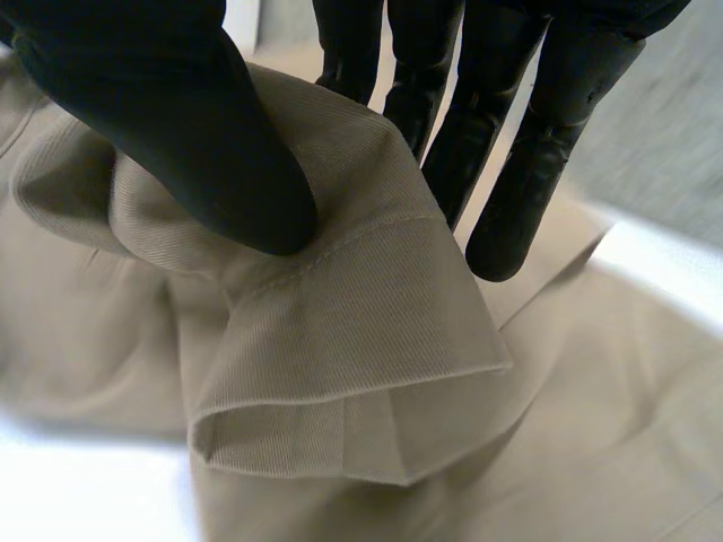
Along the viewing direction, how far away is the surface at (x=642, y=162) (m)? Looks like 0.553 meters.
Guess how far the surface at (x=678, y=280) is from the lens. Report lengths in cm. It's 47.5 centimeters away.
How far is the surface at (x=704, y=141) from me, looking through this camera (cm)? 51.1 centimeters.
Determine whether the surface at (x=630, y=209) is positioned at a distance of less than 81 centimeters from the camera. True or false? True.
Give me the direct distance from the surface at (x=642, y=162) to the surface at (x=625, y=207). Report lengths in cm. Around 5.9 centimeters, point to point.
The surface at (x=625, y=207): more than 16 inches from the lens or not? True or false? True.
